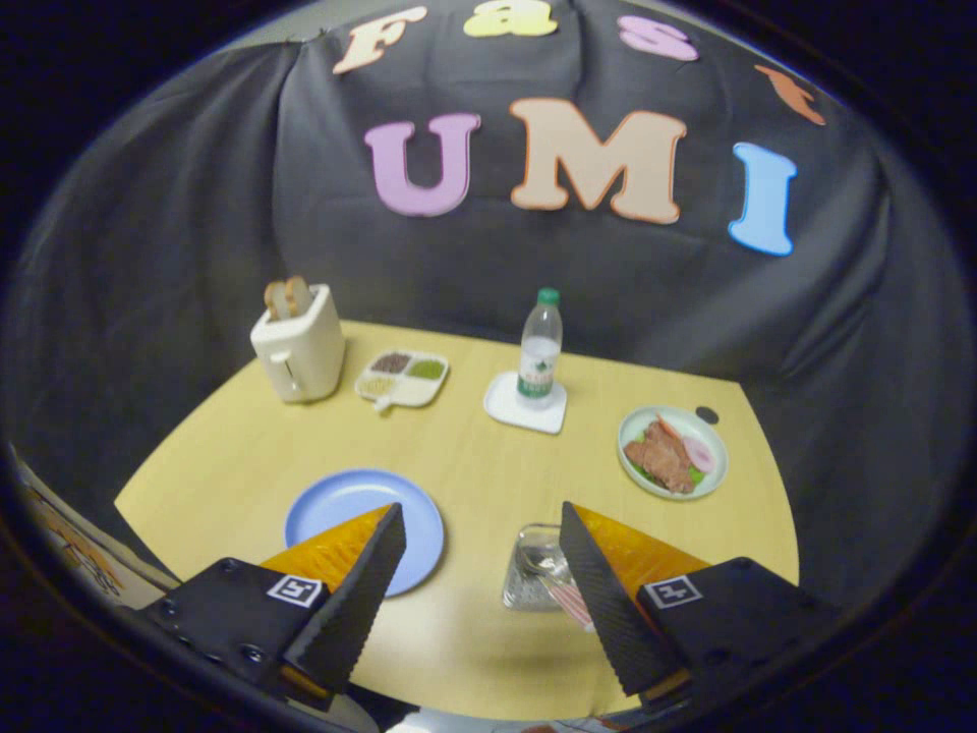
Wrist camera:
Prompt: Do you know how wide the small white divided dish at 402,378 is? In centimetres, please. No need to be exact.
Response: 17 cm

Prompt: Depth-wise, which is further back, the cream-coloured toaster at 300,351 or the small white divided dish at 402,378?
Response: The small white divided dish

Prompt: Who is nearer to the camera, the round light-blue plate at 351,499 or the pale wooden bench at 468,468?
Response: The round light-blue plate

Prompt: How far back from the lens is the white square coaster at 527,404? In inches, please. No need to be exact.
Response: 22 in

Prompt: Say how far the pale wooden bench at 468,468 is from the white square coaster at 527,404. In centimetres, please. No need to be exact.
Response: 16 cm

